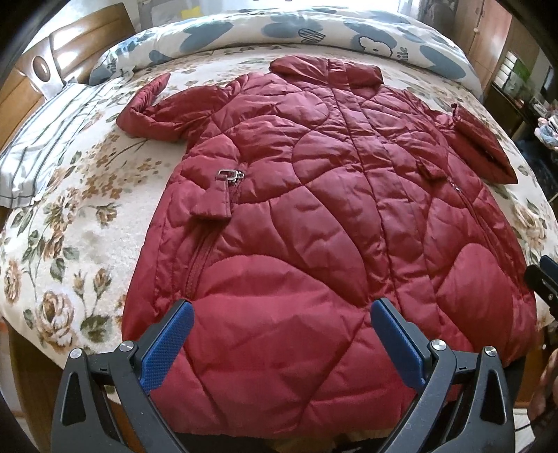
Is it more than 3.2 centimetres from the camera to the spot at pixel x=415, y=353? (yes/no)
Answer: yes
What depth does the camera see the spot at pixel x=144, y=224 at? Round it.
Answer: about 33 centimetres
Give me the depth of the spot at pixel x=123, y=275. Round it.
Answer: about 28 centimetres
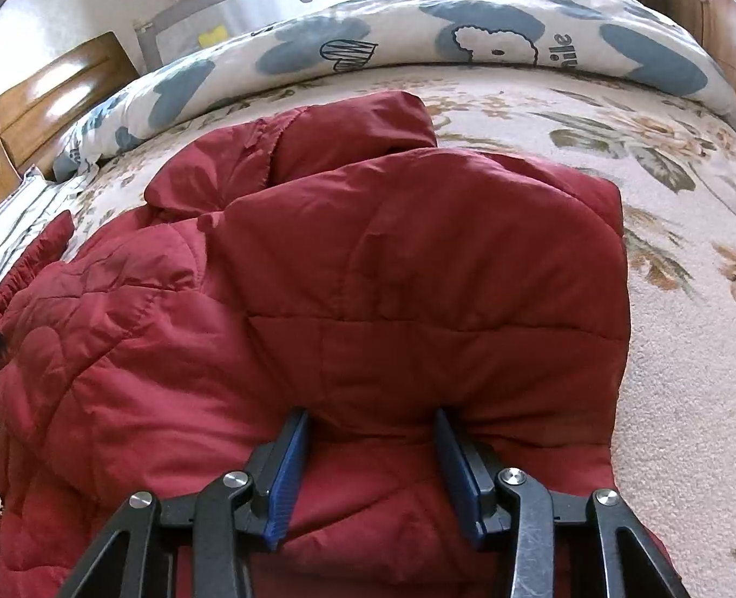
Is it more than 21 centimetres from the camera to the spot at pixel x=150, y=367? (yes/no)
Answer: no
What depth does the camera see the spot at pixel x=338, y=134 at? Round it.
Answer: about 20 centimetres
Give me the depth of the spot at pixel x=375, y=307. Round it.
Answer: about 10 centimetres
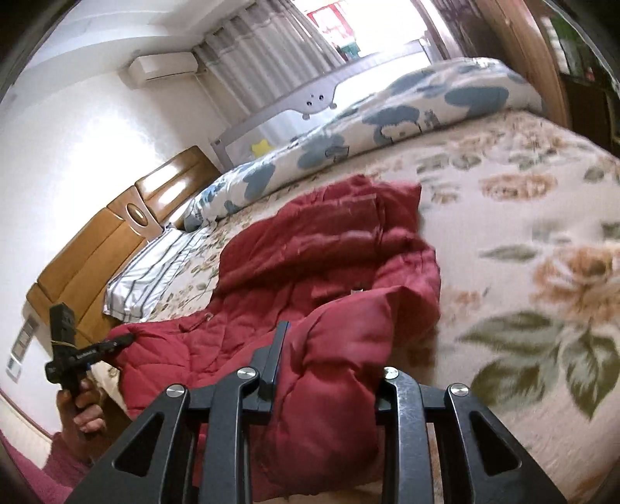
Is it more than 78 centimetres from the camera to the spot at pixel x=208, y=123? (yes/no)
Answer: yes
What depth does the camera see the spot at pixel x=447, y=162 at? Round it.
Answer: about 48 centimetres
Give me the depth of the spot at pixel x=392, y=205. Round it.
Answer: about 35 centimetres
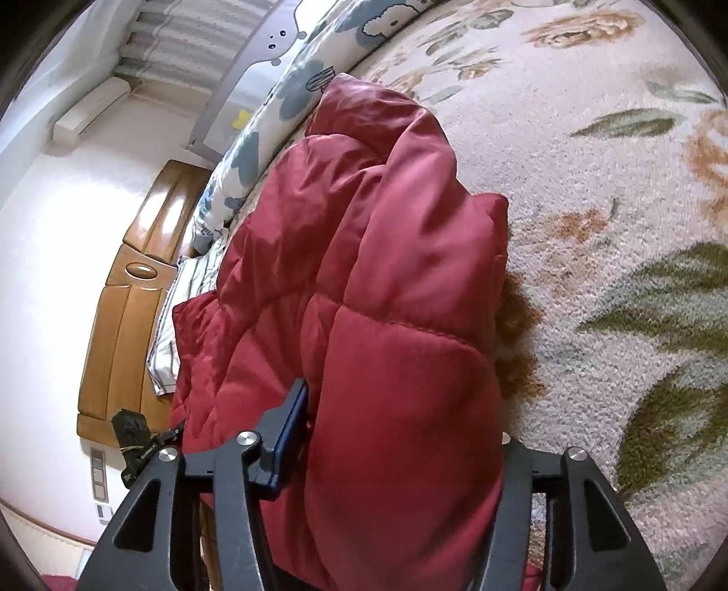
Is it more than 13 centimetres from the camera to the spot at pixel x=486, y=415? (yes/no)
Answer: no
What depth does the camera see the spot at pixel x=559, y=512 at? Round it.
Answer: about 5 centimetres
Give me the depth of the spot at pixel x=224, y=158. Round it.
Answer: about 102 centimetres
